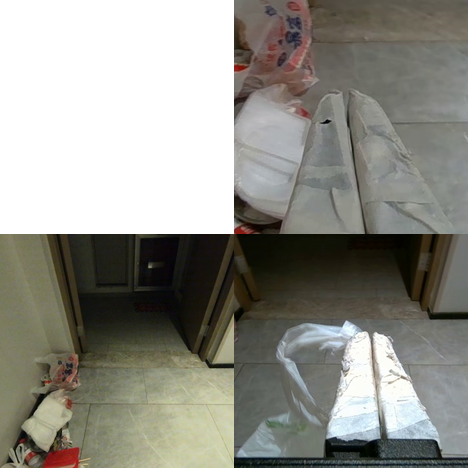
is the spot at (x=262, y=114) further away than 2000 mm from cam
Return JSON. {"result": false}
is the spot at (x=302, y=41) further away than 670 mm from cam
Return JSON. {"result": true}
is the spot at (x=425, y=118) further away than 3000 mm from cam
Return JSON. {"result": false}
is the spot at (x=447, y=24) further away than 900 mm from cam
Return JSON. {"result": true}
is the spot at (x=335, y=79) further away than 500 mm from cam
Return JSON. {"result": true}
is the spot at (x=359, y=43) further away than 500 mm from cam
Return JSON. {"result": true}
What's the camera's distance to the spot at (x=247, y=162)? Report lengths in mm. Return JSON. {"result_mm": 784}
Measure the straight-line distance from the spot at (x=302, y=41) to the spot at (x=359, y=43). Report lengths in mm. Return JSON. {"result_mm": 287}
